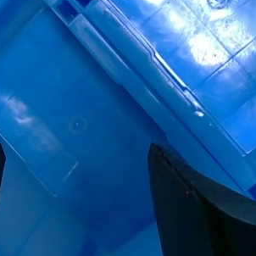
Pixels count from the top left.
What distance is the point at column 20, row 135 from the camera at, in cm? 29.4 centimetres.
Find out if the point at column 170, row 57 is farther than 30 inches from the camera No.
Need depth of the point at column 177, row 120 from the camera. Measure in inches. 6.7 inches.
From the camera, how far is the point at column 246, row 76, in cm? 26.9 centimetres.
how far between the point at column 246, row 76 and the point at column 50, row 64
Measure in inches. 6.3 inches.
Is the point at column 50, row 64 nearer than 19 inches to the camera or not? Yes.
